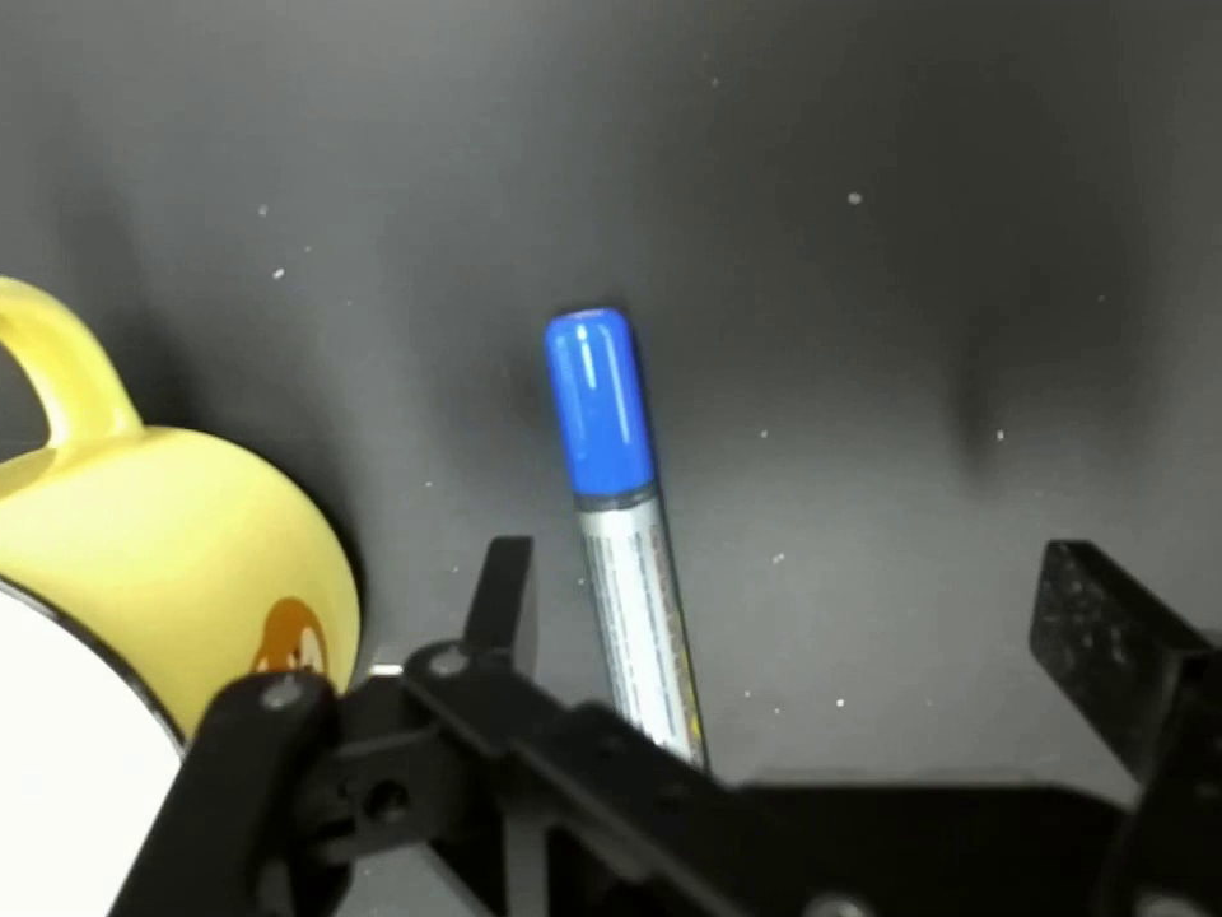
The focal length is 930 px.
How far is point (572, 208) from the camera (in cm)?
19.1
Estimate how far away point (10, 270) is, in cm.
20.0
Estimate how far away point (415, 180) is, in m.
0.191
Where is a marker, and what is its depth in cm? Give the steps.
Location: (597, 403)
Opposite edges: (584, 549), (666, 535)
Size in the image = √((666 − 584)² + (549 − 535)²) = 83 px
True size ≈ 1.8 cm
Depth = focal length × true size / size in the image = 930 × 1.8 / 83 = 20.2 cm
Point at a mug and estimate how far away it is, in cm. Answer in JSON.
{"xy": [43, 600], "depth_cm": 13.1}
